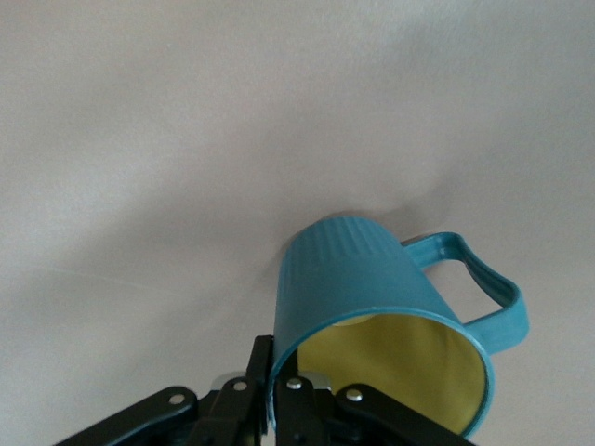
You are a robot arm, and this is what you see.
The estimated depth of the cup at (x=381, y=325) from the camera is 21.3 cm.
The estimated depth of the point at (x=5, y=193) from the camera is 22.2 cm.
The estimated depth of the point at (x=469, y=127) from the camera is 19.2 cm.
